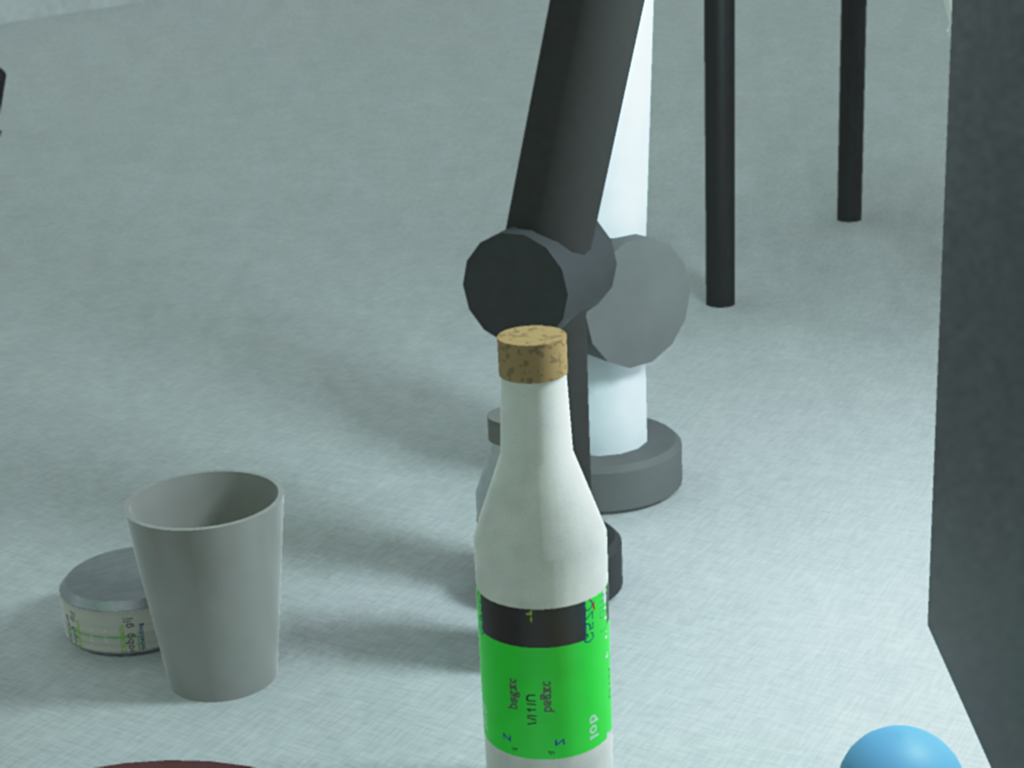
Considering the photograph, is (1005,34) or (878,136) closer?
(1005,34)

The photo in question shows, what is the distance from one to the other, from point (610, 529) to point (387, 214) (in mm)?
1095

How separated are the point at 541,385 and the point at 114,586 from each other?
36.5 cm

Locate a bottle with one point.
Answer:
(541, 575)

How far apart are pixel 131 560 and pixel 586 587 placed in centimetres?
36.9

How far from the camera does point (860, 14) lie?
71.27 inches

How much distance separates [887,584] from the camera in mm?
989

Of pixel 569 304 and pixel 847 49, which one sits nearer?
pixel 569 304

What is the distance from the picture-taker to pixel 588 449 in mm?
969

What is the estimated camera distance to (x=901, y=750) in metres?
0.710

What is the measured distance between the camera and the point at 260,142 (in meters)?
2.565

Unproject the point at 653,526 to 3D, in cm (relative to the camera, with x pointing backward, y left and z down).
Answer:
(-108.7, -9.3, 9.4)

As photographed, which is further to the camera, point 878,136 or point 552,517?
point 878,136

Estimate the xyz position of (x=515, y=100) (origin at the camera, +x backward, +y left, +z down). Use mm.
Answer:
(-2858, -6, -492)

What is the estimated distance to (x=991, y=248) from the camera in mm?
538

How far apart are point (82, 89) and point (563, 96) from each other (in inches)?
100.48

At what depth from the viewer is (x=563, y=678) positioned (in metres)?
0.732

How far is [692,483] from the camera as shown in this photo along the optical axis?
1155mm
